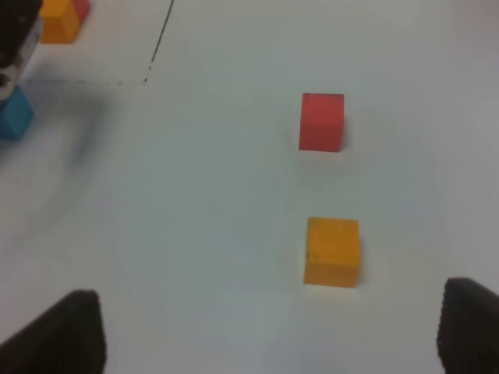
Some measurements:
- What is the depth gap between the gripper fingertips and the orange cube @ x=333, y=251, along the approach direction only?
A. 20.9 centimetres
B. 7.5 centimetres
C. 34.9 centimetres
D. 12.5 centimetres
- A
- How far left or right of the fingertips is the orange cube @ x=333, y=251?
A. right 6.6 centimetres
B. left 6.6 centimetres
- A
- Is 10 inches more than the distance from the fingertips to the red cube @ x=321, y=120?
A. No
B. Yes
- A
